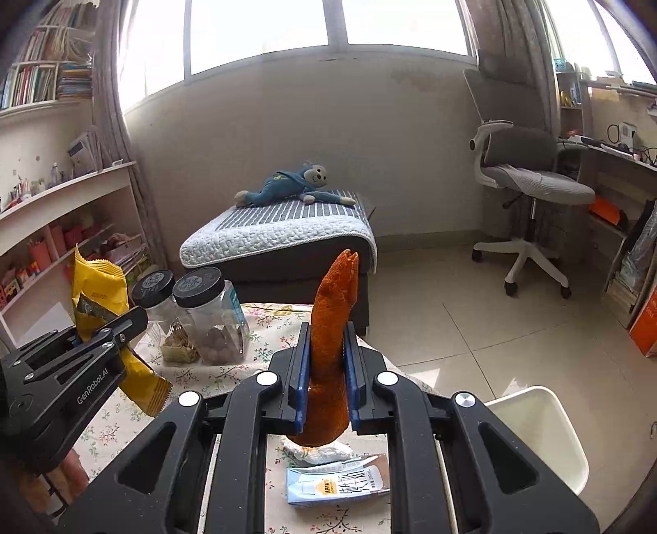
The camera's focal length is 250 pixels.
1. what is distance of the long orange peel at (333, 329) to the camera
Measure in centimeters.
The depth is 10 centimeters.
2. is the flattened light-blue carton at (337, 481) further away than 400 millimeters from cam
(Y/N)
N
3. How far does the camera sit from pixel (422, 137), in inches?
I'd say 42 inches.
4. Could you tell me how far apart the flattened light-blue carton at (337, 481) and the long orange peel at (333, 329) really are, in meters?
approx 0.23 meters
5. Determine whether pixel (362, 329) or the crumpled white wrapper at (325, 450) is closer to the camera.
Should be the crumpled white wrapper at (325, 450).
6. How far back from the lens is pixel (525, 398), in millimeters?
The depth is 266 millimeters.
